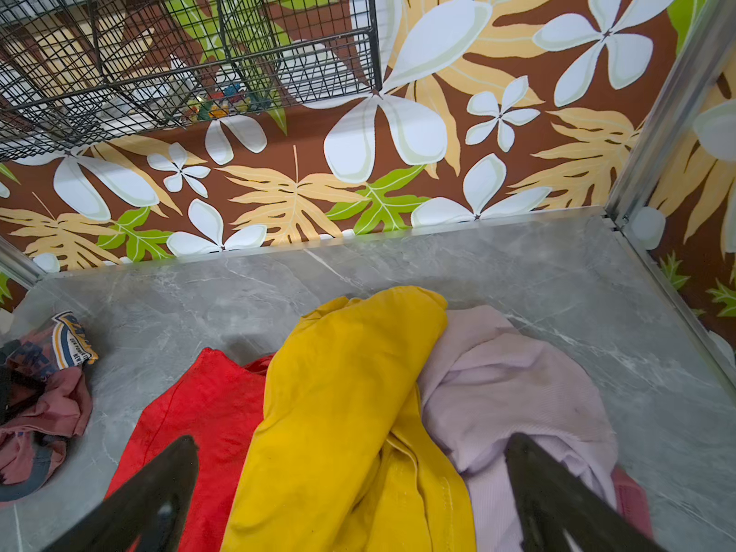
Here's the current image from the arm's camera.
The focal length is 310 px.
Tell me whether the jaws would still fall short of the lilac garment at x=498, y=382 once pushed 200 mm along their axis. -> no
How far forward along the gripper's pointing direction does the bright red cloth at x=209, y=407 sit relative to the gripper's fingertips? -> 0.189 m
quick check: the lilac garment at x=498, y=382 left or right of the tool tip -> right
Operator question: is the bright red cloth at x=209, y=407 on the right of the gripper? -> no
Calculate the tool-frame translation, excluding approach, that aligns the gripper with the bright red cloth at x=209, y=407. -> left: 0.154 m, down: 0.194 m
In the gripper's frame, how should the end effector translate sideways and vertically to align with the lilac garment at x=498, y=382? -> right: 0.128 m, down: 0.106 m
